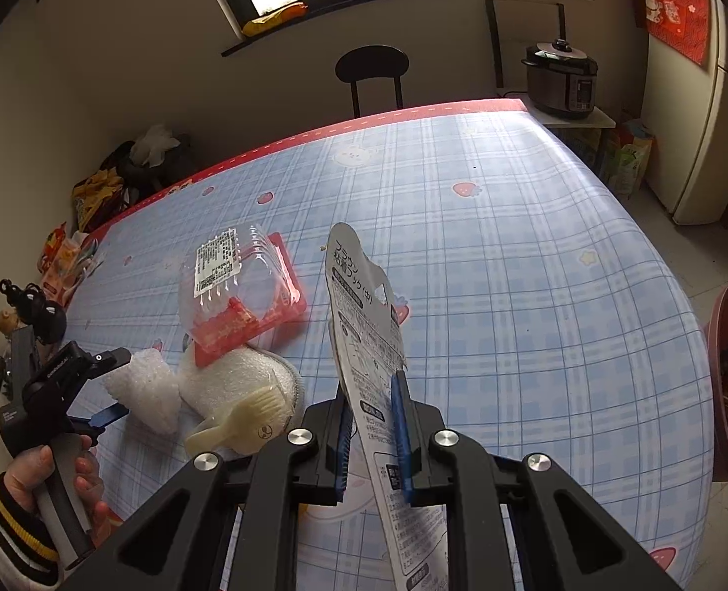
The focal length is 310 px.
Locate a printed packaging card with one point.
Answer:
(366, 318)

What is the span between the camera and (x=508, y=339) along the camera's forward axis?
0.210 metres

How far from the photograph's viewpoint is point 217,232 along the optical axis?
0.408 meters

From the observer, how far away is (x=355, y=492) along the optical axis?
18.4 centimetres

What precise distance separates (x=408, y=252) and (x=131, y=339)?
40.5 cm

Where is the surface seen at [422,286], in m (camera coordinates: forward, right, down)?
(0.257, 0.049, -0.007)

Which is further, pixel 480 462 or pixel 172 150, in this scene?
pixel 172 150

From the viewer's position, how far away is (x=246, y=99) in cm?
105.1

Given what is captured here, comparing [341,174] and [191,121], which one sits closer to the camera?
[341,174]

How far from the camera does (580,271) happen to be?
0.209m

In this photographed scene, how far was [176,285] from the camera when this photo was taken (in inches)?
14.77

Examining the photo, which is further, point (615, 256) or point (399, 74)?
point (399, 74)

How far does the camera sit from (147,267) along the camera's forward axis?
1.443 feet

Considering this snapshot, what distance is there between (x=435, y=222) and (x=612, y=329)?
19.1 cm

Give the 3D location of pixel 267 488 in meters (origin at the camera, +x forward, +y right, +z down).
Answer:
(0.056, -0.022, 0.042)

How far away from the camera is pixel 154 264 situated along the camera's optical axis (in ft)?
1.435

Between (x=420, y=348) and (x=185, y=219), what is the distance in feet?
1.565

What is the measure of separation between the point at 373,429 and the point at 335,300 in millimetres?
44

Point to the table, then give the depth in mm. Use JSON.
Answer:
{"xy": [521, 268], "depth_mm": 235}
